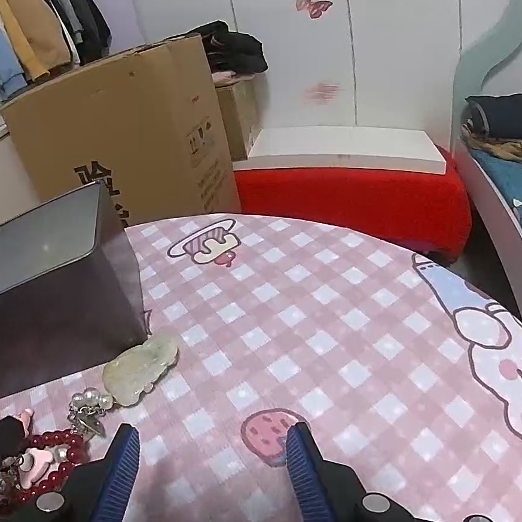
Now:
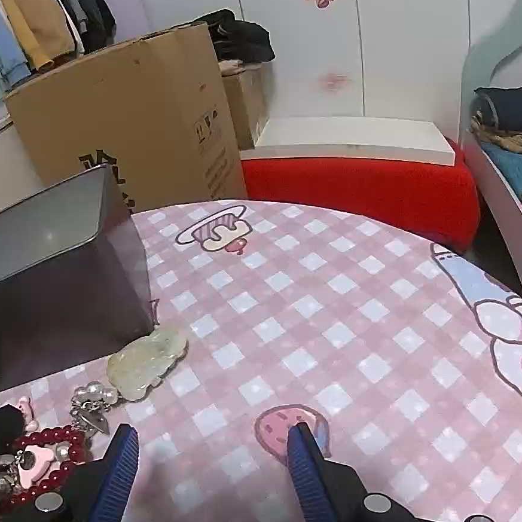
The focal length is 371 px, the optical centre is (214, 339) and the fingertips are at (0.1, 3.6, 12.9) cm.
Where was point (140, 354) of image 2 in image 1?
[133, 362]
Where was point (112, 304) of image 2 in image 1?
[107, 315]
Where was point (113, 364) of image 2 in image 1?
[108, 371]
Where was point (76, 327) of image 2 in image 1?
[72, 337]
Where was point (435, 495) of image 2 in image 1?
[413, 492]
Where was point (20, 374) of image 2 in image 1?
[19, 381]
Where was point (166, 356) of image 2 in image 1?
[159, 364]
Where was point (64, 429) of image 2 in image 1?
[64, 432]
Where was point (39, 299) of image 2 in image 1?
[37, 310]
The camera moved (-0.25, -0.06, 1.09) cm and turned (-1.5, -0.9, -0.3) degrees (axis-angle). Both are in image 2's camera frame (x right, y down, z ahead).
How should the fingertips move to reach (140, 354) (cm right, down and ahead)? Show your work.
Match in image 1: (133, 362)
Lens distortion: small
Corrected for the turn = (133, 362) rotated by (1.5, 0.9, 0.3) degrees = (139, 352)
Shift in y = 352 - 354 = -2 px, too small to triangulate
Estimated depth: about 18.1 cm
Right of the camera = (x - centre x) * depth / focal length = (140 - 214) * 18.1 / 371 = -3.6 cm
Down from the camera = (y - centre y) * depth / focal length = (354 - 339) * 18.1 / 371 = 0.7 cm
Offset = (right, down, depth) - fingertips = (-3.6, 0.7, 18.1) - (0.1, 3.6, 12.9) = (-3.7, -2.9, 5.2) cm
Would the fingertips close on that exact spot? no
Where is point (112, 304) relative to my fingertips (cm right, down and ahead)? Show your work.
Match in image 1: (107, 315)
Lens distortion: small
Corrected for the turn = (107, 315) rotated by (1.5, 0.9, 0.3) degrees = (113, 305)
Shift in x = 113 - 112 = 1 px, too small to triangulate
Estimated depth: about 17.4 cm
Right of the camera = (x - centre x) * depth / focal length = (112 - 214) * 17.4 / 371 = -4.8 cm
Down from the camera = (y - centre y) * depth / focal length = (304 - 339) * 17.4 / 371 = -1.6 cm
Offset = (right, down, depth) - fingertips = (-4.8, -1.6, 17.4) - (0.1, 3.6, 12.9) = (-4.9, -5.2, 4.5) cm
Would the fingertips close on that exact spot? no
